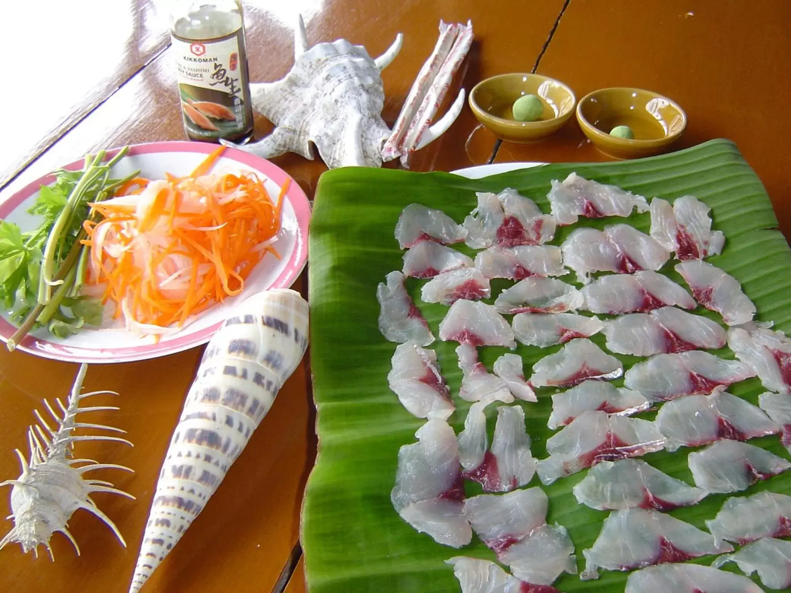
Longest visible extent of the yellow ceramic bowl at column 633, row 114?
3.6 inches
Quick question, how long is the shredded carrot?
5.8 inches
how far the bottle label at column 213, row 86 from the yellow ceramic bowl at column 633, row 114
13.7 inches
Check whether the bottle label measures more than 2.6 inches from side to side. Write 1 for yes and 0 for no.
0
Exceeds 2 inches in width: the sashimi slice at column 646, row 541? Write 1 for yes and 0 for no.
0
